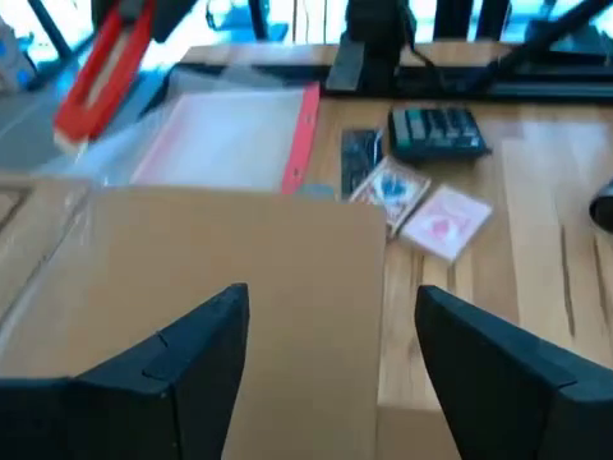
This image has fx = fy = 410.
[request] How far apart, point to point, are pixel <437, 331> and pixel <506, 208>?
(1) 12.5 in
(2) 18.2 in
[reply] 2
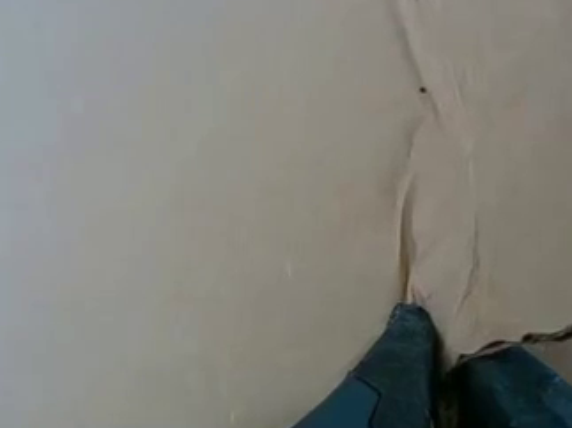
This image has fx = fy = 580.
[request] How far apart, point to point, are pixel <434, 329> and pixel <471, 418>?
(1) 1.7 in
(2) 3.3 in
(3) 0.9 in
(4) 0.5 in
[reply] 3
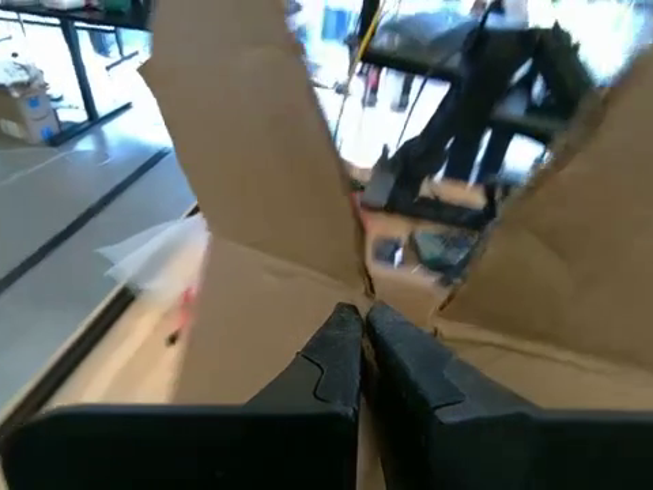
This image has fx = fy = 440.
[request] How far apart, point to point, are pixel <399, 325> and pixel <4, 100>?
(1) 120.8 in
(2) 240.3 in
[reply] 1
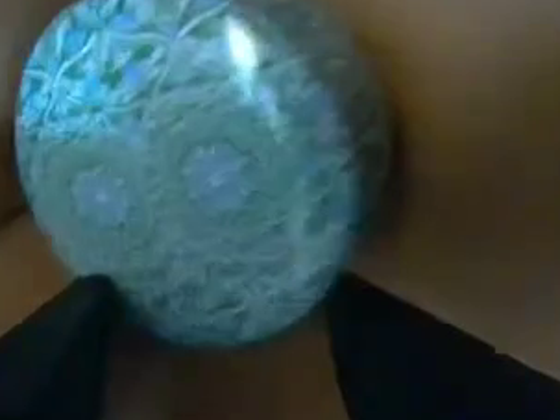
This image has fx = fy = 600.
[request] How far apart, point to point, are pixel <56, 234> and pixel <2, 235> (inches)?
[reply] 0.8 in
